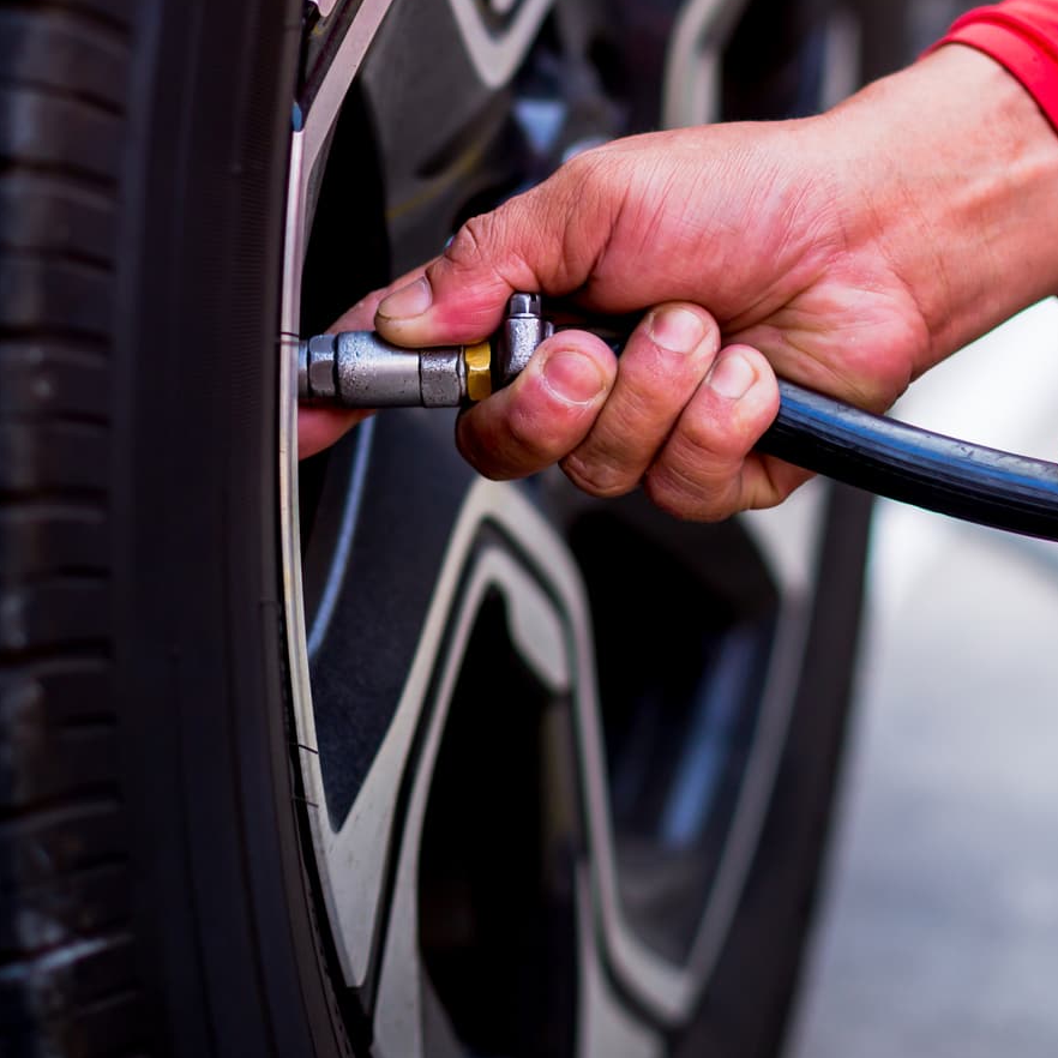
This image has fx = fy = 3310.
What's the overall length of the brass fitting on nozzle, in centimeters?
Answer: 7.0
